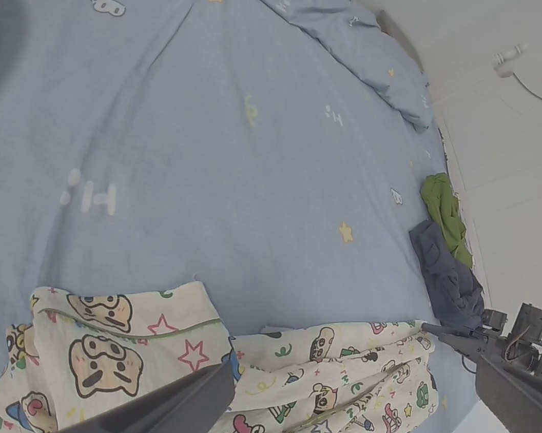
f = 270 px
| the point at (x=315, y=319) depth (from camera) | 12.4 inches |
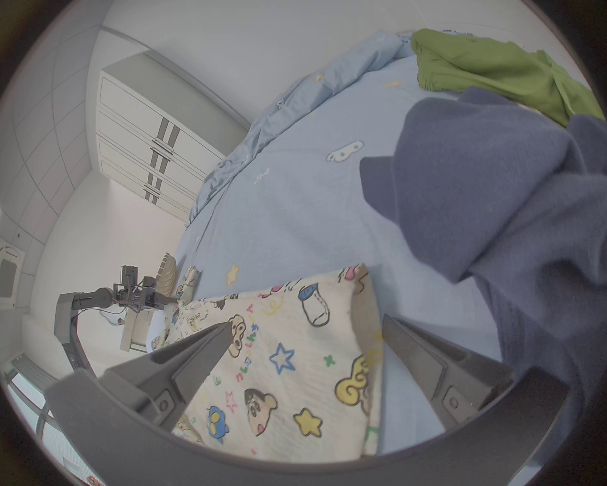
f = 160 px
| the point at (x=310, y=219) depth (from camera) | 6.8 inches |
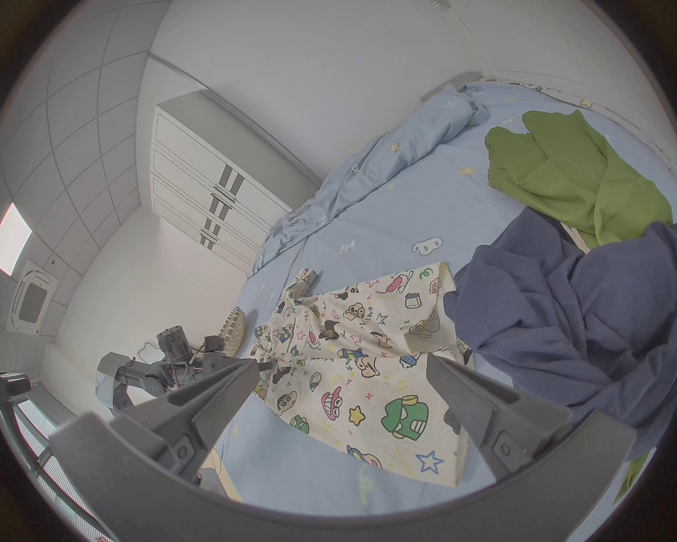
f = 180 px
| the point at (x=314, y=349) depth (from camera) | 13.8 inches |
